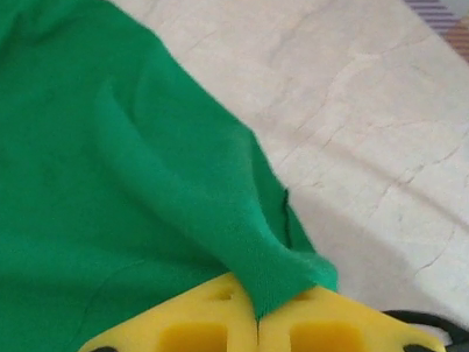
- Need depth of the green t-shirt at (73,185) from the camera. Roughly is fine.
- 29 cm
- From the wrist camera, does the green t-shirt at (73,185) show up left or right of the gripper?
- Left
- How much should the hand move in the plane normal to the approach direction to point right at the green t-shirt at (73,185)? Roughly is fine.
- 12 cm left, then 9 cm down
